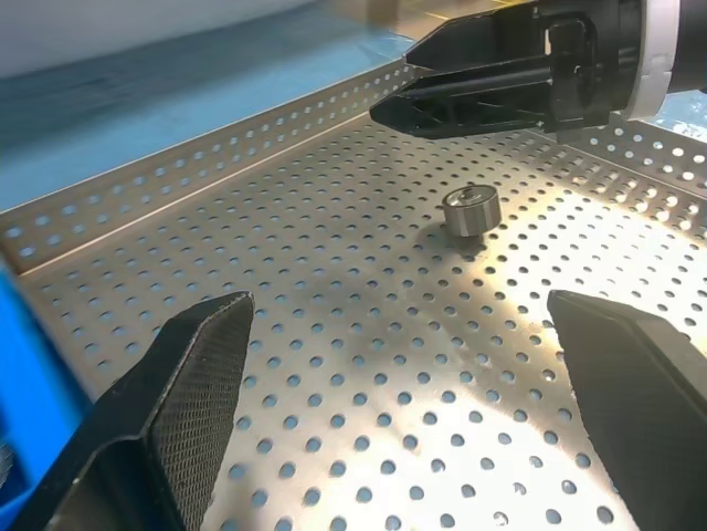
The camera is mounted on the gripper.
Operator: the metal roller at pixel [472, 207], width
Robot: 3.3 cm
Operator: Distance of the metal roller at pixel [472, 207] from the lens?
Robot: 27.0 cm
